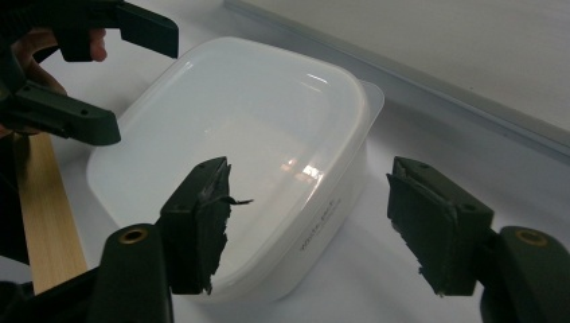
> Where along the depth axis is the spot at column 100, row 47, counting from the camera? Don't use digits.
One hundred ninety millimetres
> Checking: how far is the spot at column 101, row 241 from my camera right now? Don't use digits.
Two hundred eight millimetres
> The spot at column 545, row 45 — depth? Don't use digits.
One hundred fifty-seven millimetres
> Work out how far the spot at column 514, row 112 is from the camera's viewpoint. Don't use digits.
One hundred forty-six millimetres
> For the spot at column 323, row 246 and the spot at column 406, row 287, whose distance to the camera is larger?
The spot at column 323, row 246
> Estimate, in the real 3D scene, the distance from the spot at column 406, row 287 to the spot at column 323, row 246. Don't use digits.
Forty-four millimetres
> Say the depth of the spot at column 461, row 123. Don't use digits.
One hundred sixty-five millimetres
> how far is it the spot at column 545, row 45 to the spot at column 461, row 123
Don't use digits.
Fifty-eight millimetres
